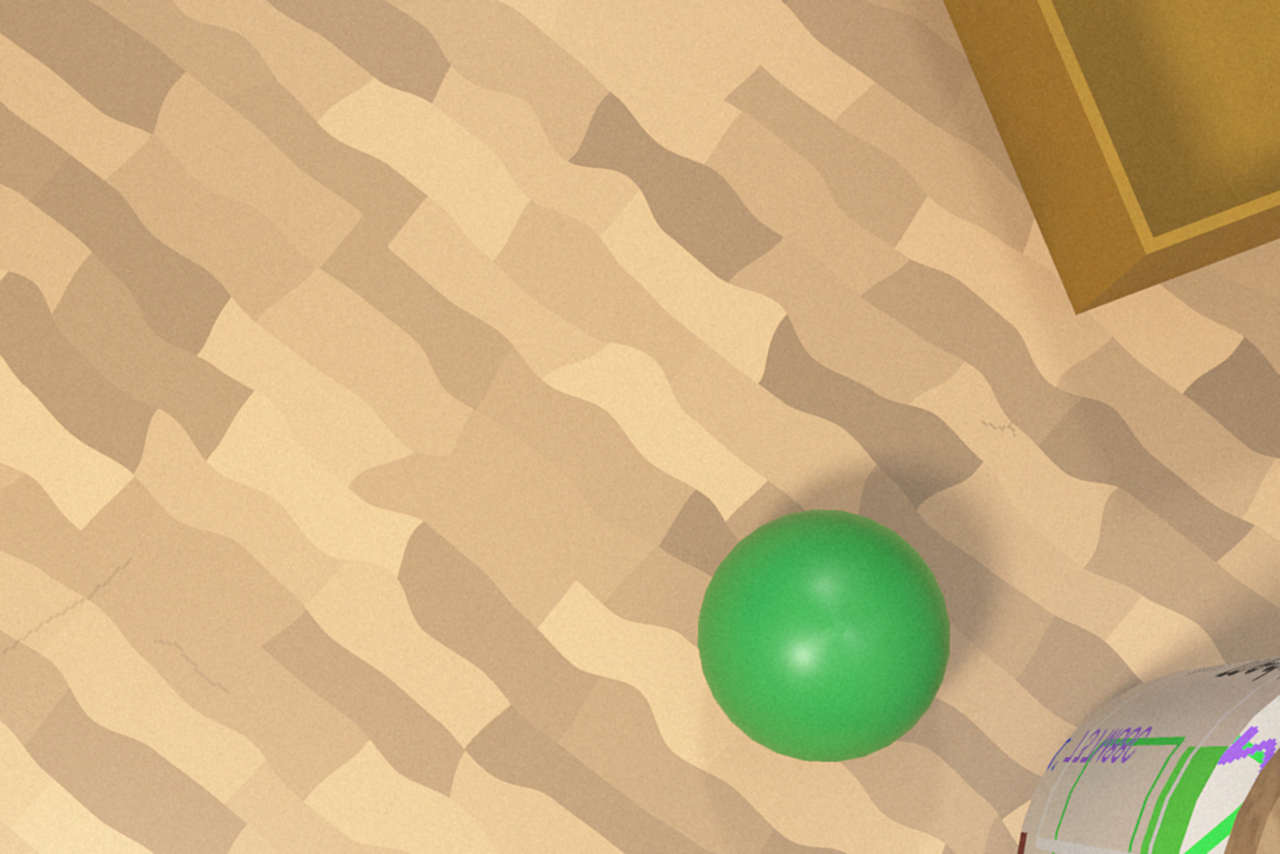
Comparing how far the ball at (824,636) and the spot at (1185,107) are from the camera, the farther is the spot at (1185,107).
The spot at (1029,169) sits 35.3 centimetres from the camera.
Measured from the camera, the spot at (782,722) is 31.3 centimetres away.
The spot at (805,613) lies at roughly 30.8 centimetres from the camera.
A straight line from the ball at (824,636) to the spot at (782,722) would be 1.6 centimetres long.
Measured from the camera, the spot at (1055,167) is 34.0 centimetres away.
